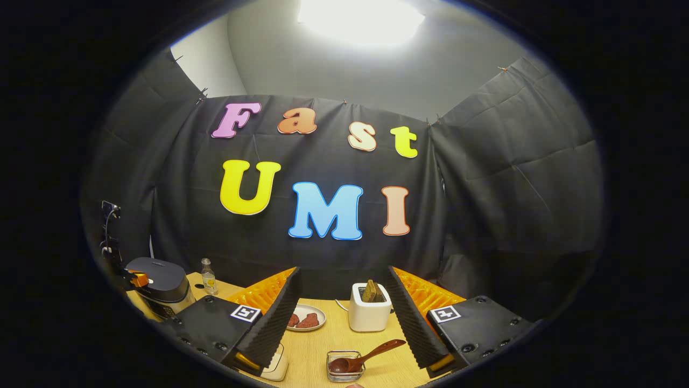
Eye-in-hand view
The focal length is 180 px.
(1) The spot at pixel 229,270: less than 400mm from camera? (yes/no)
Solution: no
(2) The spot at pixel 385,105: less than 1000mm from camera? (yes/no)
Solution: no
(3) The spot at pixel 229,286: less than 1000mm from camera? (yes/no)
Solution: yes
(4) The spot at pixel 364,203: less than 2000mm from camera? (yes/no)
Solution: yes
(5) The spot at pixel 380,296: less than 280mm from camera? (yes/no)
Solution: no
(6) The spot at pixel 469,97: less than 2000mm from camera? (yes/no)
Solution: yes
